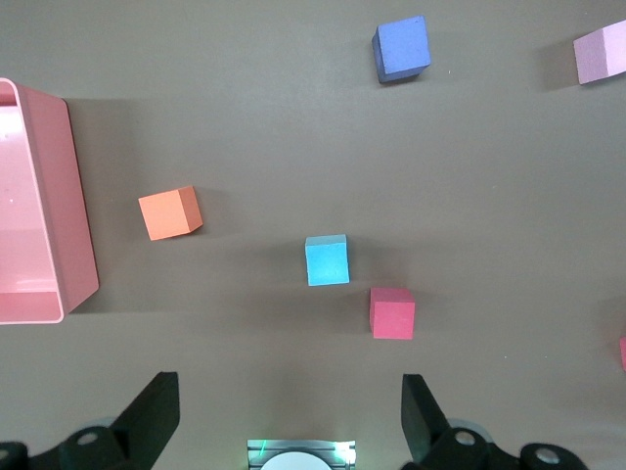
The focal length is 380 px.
What's the range from the camera to the block seen at (170,212)? 52.6 cm.
Please check if the block seen at (170,212)'s width goes beyond 3 cm. Reply YES or NO. YES.
